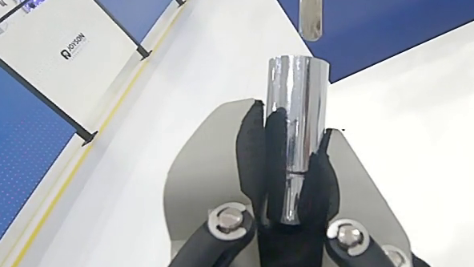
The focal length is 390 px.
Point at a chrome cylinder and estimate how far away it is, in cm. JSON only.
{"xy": [299, 81], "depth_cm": 11.4}
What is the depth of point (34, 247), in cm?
254.5
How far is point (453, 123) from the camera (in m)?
0.486
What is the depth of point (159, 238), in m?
1.786
